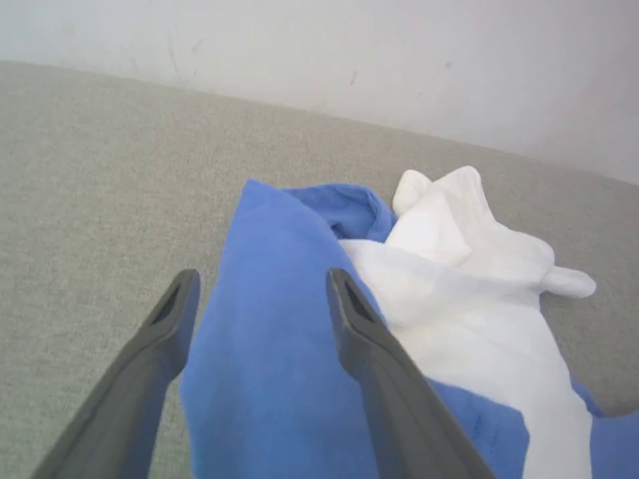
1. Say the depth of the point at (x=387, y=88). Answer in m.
0.512
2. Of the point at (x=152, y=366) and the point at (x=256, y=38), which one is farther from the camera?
point at (x=256, y=38)
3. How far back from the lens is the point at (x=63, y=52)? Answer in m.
0.422
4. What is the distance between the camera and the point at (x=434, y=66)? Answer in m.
0.491
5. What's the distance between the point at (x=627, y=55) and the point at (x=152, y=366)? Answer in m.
0.708
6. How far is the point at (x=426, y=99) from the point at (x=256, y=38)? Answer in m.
0.277
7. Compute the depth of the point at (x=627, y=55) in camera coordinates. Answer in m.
0.495
